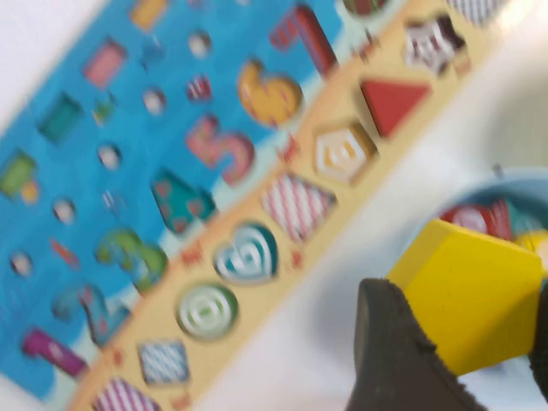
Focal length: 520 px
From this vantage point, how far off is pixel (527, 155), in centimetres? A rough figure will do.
29 centimetres
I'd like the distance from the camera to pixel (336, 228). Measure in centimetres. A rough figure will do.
29 centimetres
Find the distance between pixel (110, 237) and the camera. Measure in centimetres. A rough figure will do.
29 centimetres
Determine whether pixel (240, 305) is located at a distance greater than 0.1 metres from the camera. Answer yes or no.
yes
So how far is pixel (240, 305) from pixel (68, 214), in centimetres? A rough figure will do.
11 centimetres
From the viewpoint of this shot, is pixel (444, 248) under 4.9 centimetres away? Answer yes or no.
no
